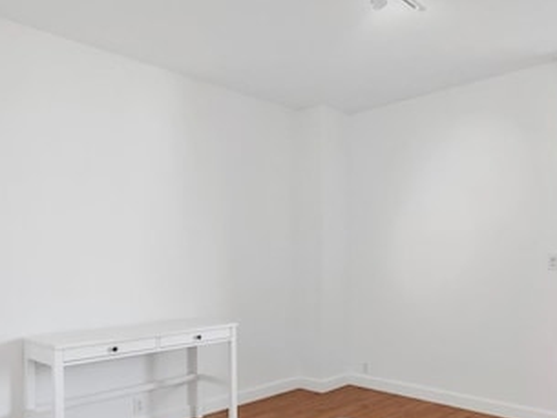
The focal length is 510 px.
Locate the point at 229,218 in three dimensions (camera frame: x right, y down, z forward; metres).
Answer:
(-0.39, 0.10, 4.28)

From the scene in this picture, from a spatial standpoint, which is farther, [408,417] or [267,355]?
[267,355]

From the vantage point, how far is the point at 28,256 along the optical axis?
317cm

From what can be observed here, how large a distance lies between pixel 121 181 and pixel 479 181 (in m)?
2.70

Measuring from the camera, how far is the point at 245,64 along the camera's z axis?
384 centimetres

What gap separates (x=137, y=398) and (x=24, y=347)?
84cm

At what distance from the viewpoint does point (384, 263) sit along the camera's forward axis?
15.0 ft

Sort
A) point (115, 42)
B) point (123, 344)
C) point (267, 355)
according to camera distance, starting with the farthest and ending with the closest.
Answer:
point (267, 355), point (115, 42), point (123, 344)

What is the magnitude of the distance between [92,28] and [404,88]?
2.38 m

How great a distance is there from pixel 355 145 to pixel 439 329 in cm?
192

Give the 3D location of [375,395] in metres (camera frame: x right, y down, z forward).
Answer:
(0.87, 1.66, 4.29)

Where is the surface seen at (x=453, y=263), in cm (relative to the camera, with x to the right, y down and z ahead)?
(146, 46, 408)

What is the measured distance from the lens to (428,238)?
427cm

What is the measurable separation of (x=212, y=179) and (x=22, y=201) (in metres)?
1.43

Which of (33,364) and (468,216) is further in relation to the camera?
(468,216)

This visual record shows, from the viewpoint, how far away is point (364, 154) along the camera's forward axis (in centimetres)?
487

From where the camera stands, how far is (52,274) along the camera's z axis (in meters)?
3.25

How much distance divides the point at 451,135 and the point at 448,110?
22cm

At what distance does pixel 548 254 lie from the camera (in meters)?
3.53

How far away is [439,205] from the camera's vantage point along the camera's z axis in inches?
167

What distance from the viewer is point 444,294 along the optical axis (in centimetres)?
411

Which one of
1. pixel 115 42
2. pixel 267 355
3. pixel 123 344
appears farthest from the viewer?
pixel 267 355

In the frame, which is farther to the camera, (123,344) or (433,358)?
(433,358)
